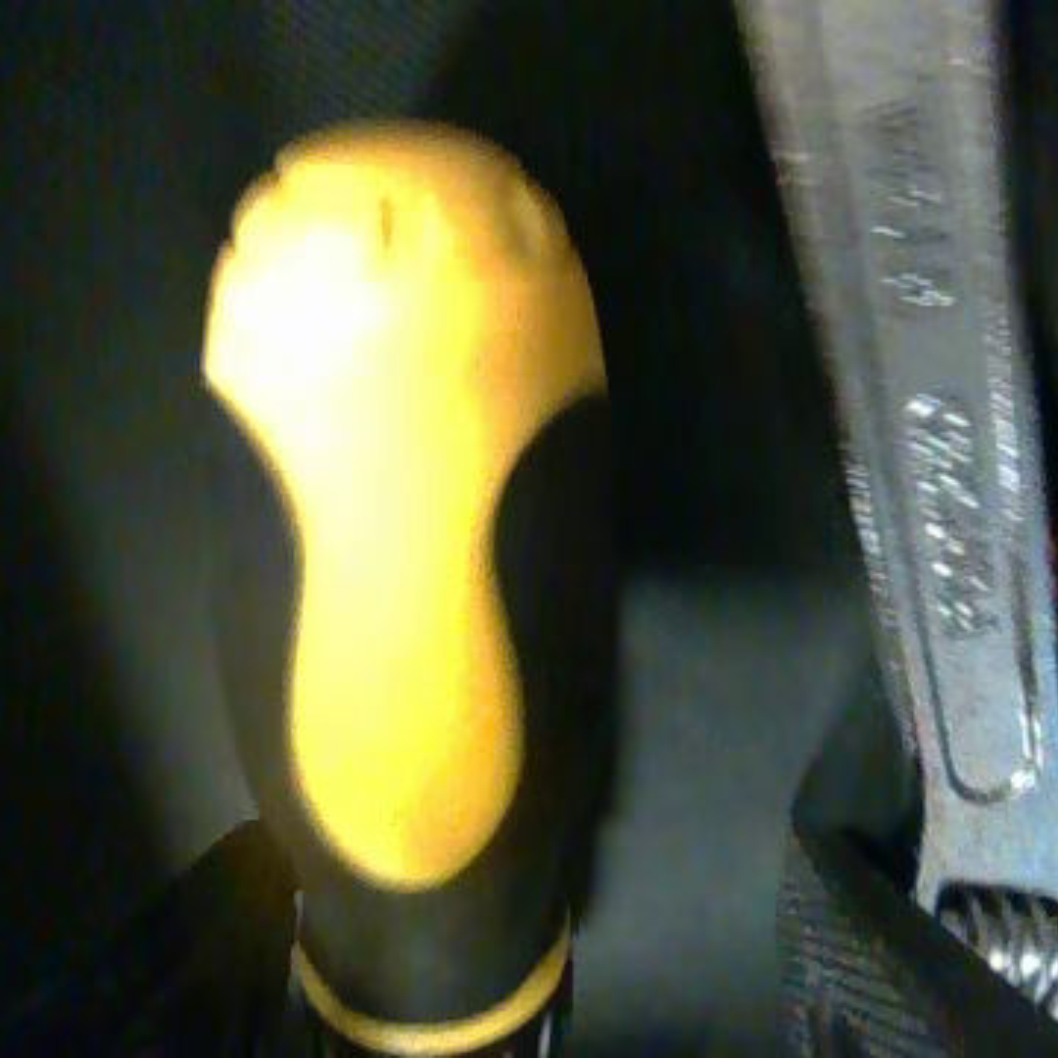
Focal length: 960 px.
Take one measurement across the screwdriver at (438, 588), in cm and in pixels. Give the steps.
Real size ≈ 3.0 cm
Edge pixels: (213, 595), (612, 584)
Size in the image = √((612 − 213)² + (595 − 584)²) = 399 px
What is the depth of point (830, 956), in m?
0.077
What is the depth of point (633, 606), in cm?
9.1
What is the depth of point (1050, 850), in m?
0.085
